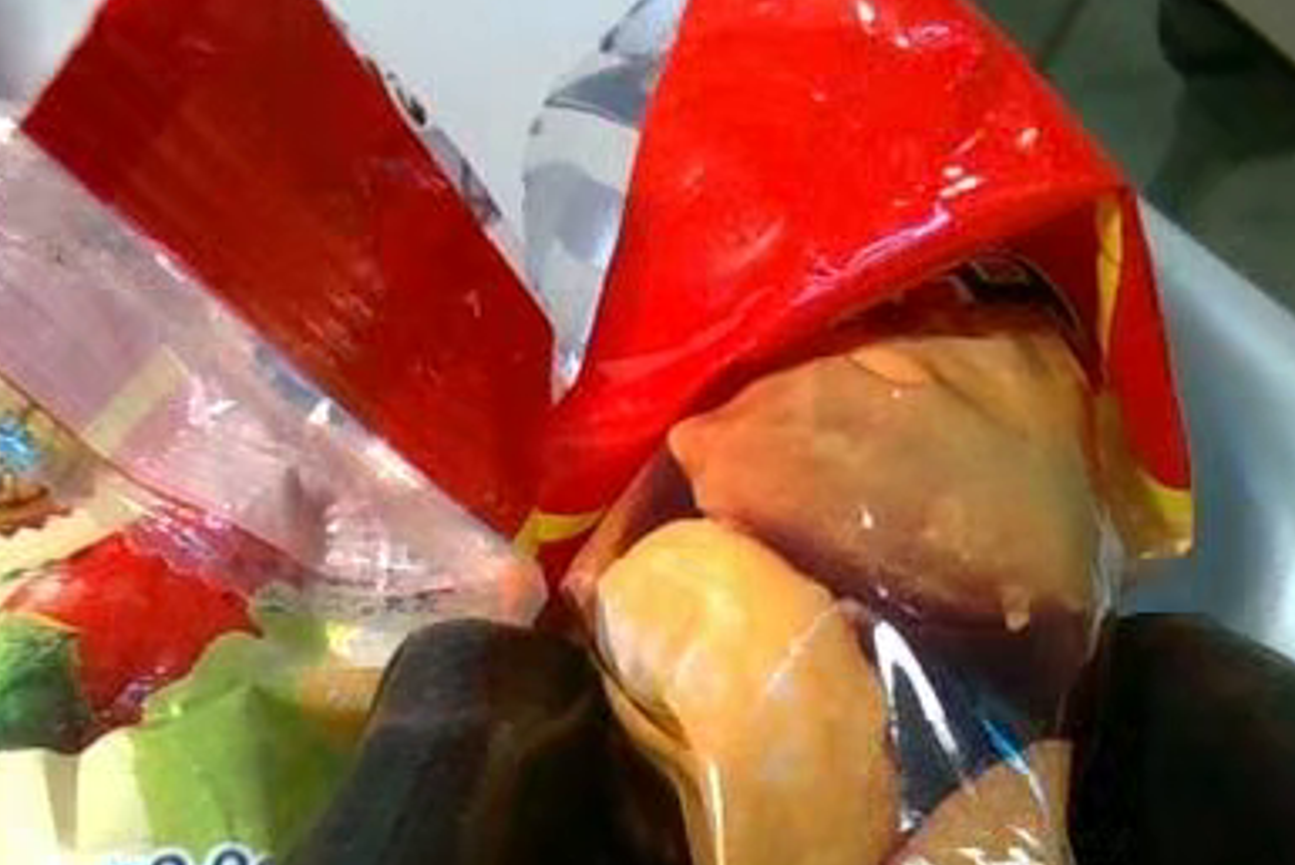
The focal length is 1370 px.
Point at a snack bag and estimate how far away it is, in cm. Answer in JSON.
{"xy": [866, 422], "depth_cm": 8.0}
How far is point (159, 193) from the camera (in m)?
0.08
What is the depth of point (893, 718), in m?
0.07
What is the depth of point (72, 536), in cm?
10.5
